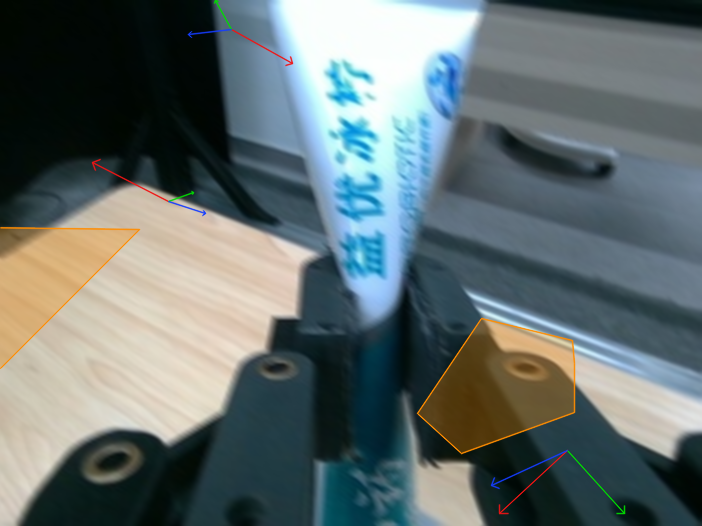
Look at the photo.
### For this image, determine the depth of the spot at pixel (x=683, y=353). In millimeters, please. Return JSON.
{"answer_mm": 1111}

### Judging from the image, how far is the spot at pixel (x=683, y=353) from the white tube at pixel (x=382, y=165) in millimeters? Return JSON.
{"answer_mm": 1288}

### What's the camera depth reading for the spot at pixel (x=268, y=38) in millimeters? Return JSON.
{"answer_mm": 1377}

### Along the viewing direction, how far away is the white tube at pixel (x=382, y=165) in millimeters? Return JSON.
{"answer_mm": 88}

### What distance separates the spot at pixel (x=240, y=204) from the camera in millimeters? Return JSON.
{"answer_mm": 1414}

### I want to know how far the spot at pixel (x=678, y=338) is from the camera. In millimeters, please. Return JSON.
{"answer_mm": 1142}

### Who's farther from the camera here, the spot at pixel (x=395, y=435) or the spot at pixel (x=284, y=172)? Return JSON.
{"answer": "spot at pixel (x=284, y=172)"}

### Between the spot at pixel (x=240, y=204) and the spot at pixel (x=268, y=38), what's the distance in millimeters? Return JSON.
{"answer_mm": 493}

